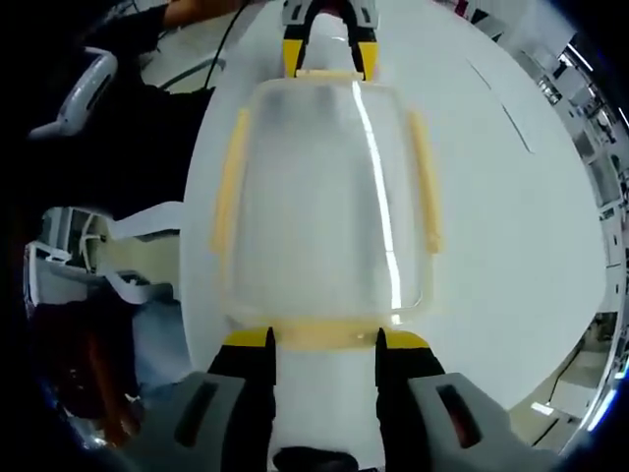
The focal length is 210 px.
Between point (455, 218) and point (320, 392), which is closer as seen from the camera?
point (320, 392)

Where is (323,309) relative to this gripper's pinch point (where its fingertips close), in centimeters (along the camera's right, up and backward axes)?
(-1.3, -0.4, -4.2)

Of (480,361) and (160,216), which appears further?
(160,216)

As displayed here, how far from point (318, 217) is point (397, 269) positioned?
0.086 m

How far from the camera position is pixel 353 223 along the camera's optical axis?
0.185 metres

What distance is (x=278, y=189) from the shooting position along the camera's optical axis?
0.597 feet

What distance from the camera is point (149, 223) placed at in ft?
0.903

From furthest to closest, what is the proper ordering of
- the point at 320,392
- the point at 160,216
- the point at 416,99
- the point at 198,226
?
the point at 160,216 > the point at 416,99 > the point at 198,226 > the point at 320,392

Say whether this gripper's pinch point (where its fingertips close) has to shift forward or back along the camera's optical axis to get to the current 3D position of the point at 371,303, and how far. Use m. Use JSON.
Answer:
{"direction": "forward", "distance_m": 0.047}

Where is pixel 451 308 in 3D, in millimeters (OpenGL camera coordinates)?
(129, -70, -177)

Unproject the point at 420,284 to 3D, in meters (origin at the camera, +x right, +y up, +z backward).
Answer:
(0.090, -0.043, -0.182)

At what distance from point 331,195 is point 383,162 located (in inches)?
2.44

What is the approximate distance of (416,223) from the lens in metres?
0.184

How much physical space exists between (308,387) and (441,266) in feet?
0.585

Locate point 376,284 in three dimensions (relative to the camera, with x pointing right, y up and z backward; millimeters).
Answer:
(45, -40, -179)

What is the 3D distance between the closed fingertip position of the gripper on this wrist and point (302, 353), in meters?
0.073

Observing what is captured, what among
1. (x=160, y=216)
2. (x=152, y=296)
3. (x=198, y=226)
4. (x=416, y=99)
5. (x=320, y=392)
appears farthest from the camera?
(x=152, y=296)

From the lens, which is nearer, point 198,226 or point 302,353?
point 302,353

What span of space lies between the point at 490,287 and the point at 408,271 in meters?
0.118

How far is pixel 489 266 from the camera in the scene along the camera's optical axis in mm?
185

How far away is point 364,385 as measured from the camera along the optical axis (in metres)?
0.162

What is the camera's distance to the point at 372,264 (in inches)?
7.15

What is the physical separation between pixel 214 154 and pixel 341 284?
21.0cm

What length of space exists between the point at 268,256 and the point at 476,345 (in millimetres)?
247

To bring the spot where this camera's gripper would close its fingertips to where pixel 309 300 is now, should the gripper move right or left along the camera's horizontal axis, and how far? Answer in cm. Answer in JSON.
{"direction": "left", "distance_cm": 2.6}

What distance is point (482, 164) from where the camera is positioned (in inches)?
8.36

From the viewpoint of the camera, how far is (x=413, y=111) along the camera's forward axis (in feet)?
0.743
